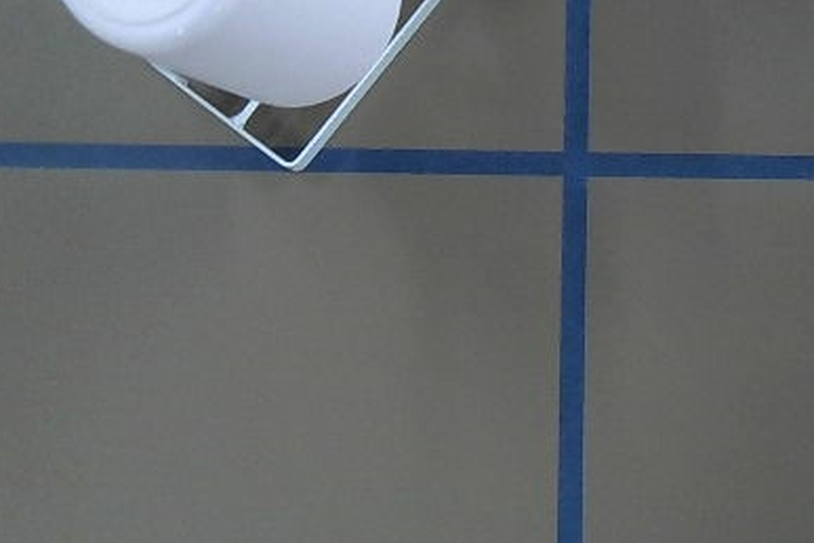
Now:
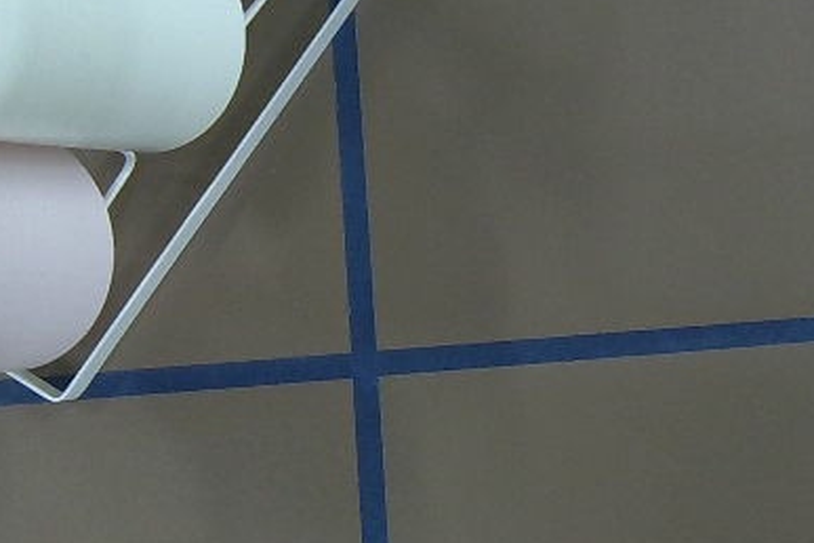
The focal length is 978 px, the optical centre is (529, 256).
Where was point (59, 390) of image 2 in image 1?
[288, 160]
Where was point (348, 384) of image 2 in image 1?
[558, 181]
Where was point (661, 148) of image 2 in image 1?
out of view
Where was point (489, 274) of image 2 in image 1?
[702, 88]
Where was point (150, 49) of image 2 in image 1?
out of view
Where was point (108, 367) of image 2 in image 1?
[332, 143]
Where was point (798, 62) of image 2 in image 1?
out of view
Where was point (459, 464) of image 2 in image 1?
[659, 266]
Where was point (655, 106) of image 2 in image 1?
out of view
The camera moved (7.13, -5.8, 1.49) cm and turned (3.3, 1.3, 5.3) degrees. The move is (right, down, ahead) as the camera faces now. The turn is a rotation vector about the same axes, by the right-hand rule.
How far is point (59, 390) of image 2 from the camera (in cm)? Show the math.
Match in image 1: (288, 160)
Lens distortion: small
Without the rotation = (288, 160) rotated by (-3.3, -1.3, -5.3) degrees = (260, 240)
Disparity in x = 260 - 59 = 201 px
Pixels from centre = 260 - 529 = -269 px
Depth = (focal length · move right - pixels from centre · move ahead) / disparity = (978 · 7.13 - (-269) · 1.49) / 201 = (6973.14 - (-400.81)) / 201 = 7373.95 / 201 = 36.7 cm
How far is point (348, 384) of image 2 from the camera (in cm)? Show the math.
Match in image 1: (558, 181)
Lens distortion: small
Without the rotation = (558, 181) rotated by (-3.3, -1.3, -5.3) degrees = (531, 236)
Disparity in x = 531 - 348 = 183 px
Pixels from centre = 531 - 529 = 2 px
Depth = (focal length · move right - pixels from centre · move ahead) / disparity = (978 · 7.13 - 2 · 1.49) / 183 = (6973.14 - 2.98) / 183 = 6970.16 / 183 = 38.1 cm
